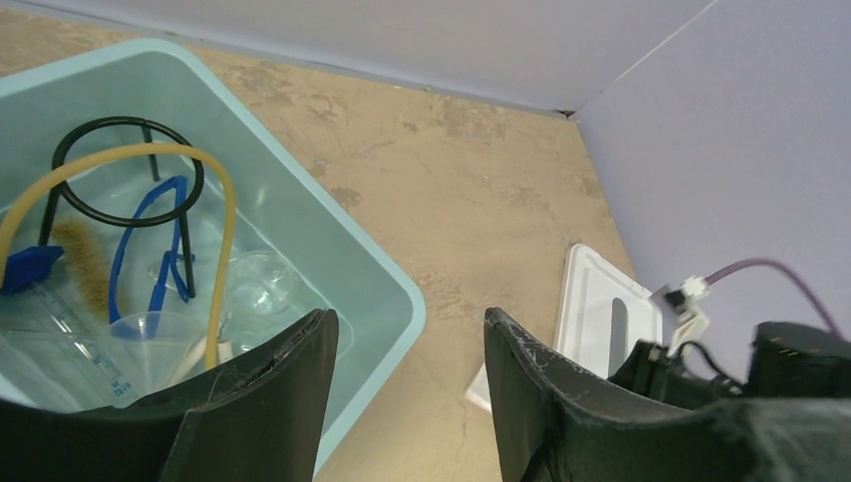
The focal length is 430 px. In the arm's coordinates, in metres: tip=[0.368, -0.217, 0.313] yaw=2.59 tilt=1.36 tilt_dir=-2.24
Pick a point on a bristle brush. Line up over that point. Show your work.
Bristle brush: pixel (85, 265)
Where the gripper would land: (249, 415)
Gap right in the picture ~ -0.148 m
Gap up in the picture ~ 0.100 m
Picture right, in the arm's axes = (cos(yaw), sin(yaw)) = (cos(2.59), sin(2.59)) = (-0.852, 0.524)
Picture up, in the arm's axes = (-sin(yaw), cos(yaw)) = (-0.524, -0.852)
Move = gap right * picture right + gap up * picture up = -0.148 * (-0.852, 0.524) + 0.100 * (-0.524, -0.852) = (0.074, -0.163) m
New position = tip + move = (0.368, -0.217) + (0.074, -0.163) = (0.442, -0.380) m
Length of the move = sqrt(0.074**2 + (-0.163)**2) = 0.179 m
Already lined up (within 0.02 m)? 0.179 >= 0.02, so no
